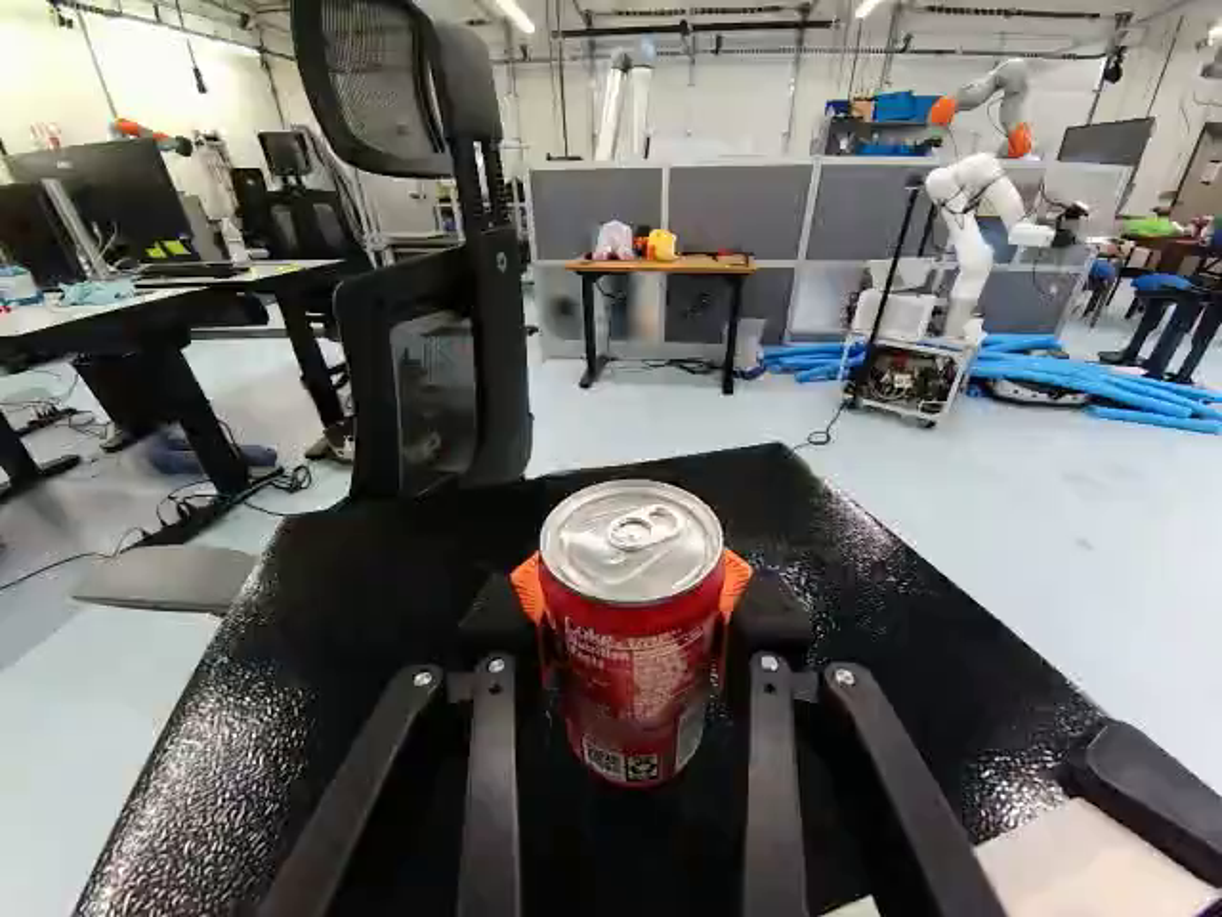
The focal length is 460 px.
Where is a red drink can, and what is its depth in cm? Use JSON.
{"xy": [631, 549], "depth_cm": 12.9}
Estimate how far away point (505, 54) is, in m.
5.861
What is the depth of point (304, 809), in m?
0.196
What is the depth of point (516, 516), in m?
0.377
